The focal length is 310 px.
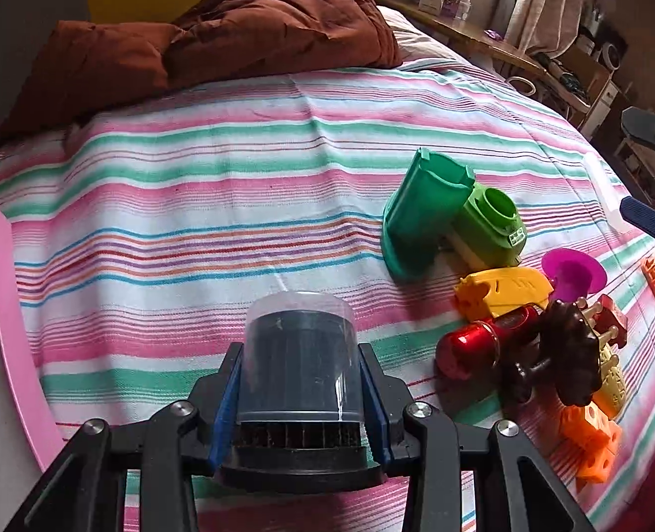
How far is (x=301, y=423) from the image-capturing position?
0.076 metres

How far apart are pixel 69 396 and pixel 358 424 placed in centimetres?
12.9

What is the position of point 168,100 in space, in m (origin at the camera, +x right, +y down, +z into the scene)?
(-0.143, -0.156, 0.224)

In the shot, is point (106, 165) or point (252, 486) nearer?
point (252, 486)

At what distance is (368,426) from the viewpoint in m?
0.082

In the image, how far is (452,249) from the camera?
0.184 metres

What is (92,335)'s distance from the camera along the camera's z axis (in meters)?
0.107

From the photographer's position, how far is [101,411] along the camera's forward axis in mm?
93

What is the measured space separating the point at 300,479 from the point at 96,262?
0.458 feet

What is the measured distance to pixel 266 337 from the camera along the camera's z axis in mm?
93

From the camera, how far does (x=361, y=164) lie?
21.4cm

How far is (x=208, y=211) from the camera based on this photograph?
165 millimetres

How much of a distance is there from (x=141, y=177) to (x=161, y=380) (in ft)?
0.436

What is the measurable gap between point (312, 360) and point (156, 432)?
4.9 cm

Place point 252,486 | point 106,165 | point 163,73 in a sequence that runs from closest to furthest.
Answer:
1. point 252,486
2. point 106,165
3. point 163,73

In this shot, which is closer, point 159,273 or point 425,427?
point 425,427

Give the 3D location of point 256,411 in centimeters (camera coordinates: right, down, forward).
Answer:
(-2.0, 4.2, 7.8)

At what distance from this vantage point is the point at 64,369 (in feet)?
0.324

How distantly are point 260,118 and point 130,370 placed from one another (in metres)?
0.208

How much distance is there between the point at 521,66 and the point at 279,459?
118.2cm

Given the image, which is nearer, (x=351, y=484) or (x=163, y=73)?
(x=351, y=484)

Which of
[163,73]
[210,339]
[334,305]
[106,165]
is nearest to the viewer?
[334,305]

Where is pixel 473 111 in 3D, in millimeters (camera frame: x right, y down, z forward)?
(184, -190, 310)
